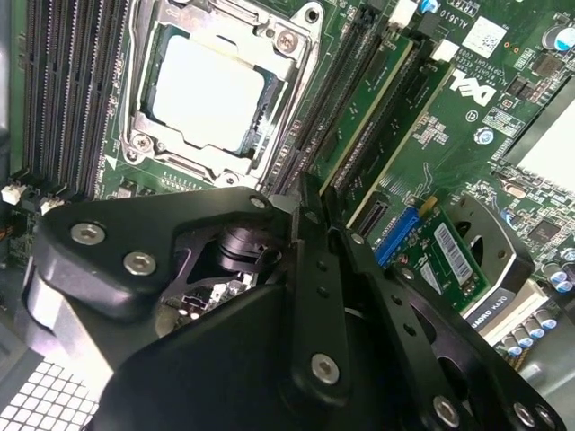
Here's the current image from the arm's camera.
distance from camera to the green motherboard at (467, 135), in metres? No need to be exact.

0.16m

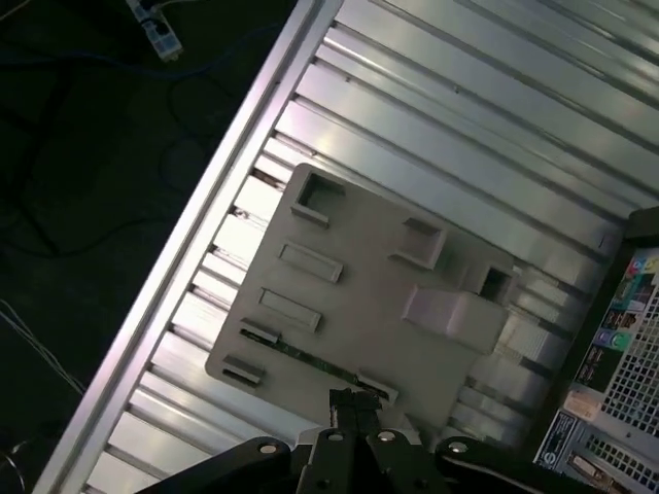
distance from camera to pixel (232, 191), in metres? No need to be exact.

0.37m

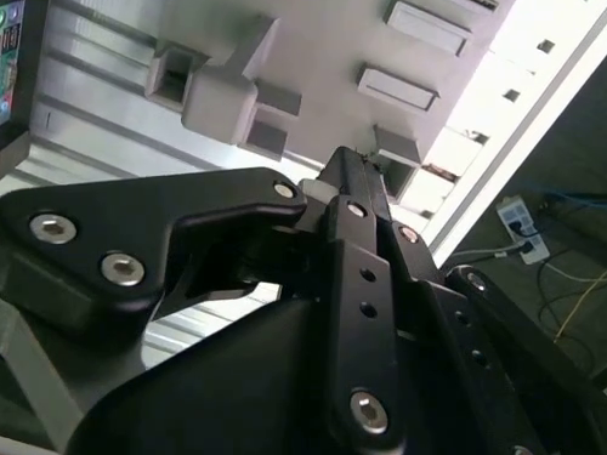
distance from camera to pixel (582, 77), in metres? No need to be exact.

0.34m

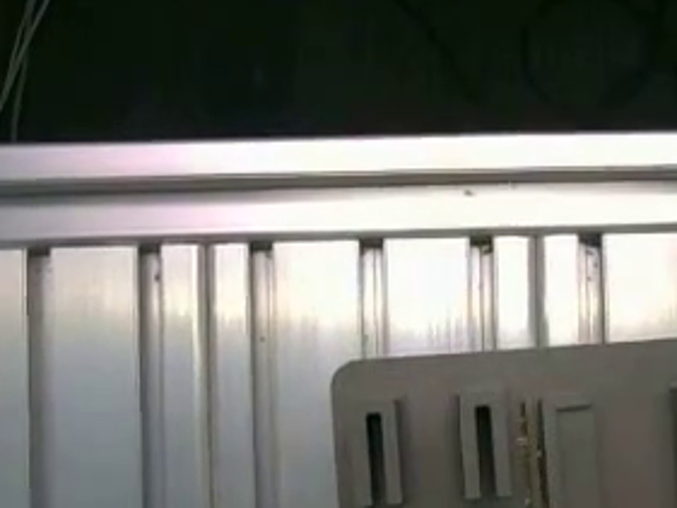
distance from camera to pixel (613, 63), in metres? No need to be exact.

1.23m

